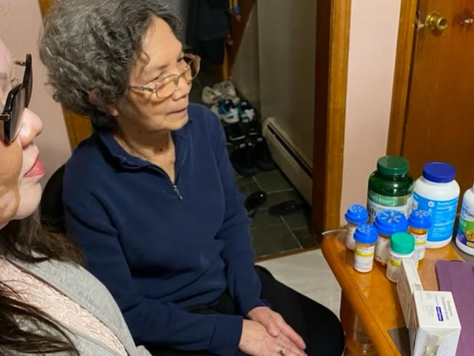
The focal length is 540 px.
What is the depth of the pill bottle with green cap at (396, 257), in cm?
93.3
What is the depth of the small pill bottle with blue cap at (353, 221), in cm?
101.3
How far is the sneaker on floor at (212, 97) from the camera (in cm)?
363.3
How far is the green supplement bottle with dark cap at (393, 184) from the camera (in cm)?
100.3
